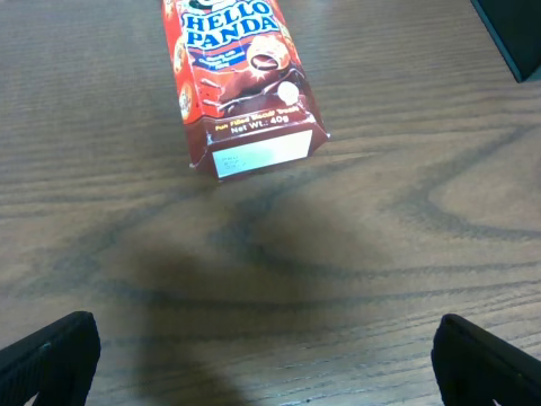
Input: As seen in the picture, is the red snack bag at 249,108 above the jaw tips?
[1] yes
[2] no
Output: 1
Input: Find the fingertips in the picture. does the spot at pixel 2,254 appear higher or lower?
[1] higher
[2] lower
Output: 1
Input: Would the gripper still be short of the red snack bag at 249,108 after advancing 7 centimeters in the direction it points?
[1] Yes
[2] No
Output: 1
